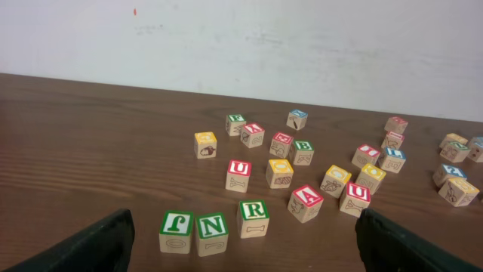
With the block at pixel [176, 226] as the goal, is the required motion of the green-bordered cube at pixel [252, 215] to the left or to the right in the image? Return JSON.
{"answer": "left"}
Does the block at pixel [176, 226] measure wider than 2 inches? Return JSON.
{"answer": false}
